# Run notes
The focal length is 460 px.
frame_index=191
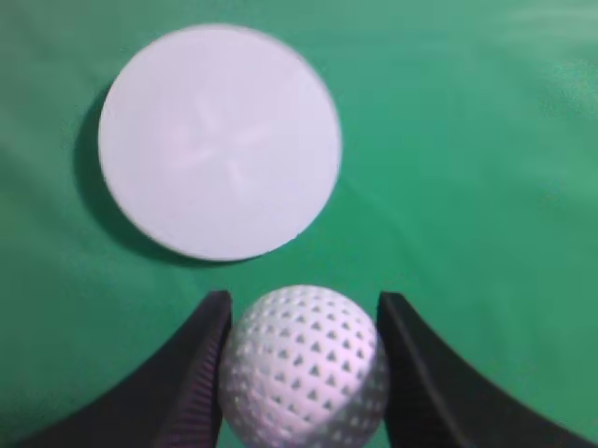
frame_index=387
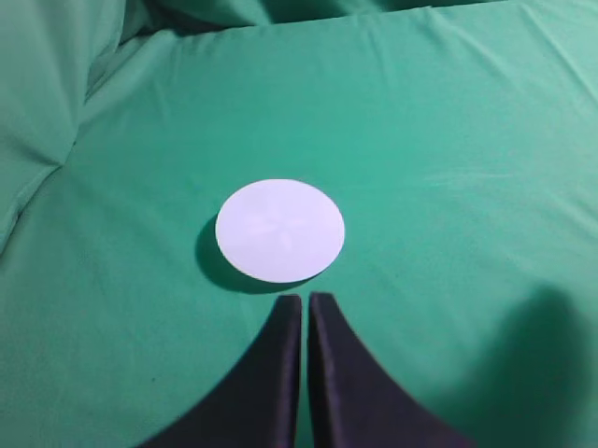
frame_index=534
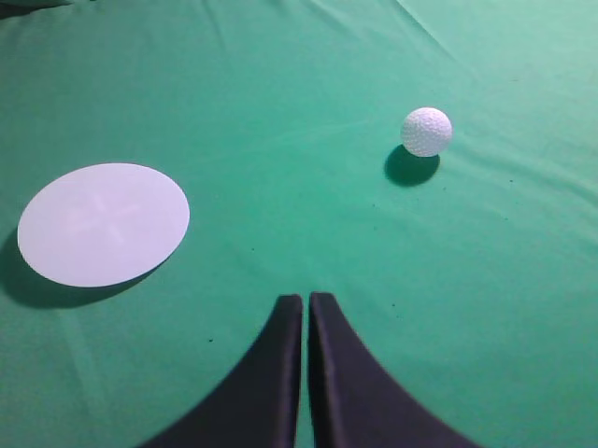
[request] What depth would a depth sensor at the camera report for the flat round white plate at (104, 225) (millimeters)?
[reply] 342 millimetres
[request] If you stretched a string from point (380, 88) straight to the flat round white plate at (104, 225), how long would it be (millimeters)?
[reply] 284 millimetres
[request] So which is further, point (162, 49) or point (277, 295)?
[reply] point (162, 49)
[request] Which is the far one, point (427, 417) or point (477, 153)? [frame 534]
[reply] point (477, 153)
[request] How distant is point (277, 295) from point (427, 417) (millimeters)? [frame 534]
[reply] 242 millimetres
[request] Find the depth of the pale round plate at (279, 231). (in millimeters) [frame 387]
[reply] 422 millimetres
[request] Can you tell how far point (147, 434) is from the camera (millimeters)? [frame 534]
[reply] 252 millimetres
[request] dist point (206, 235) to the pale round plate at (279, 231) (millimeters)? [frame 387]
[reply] 71 millimetres
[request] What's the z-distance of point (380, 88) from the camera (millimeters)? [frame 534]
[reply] 456 millimetres
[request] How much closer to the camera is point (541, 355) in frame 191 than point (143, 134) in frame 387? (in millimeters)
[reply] 295 millimetres
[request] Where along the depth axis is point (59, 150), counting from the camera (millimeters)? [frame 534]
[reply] 411 millimetres
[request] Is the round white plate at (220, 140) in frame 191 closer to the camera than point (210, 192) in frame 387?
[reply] yes
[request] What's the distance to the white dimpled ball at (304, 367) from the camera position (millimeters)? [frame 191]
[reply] 90 millimetres
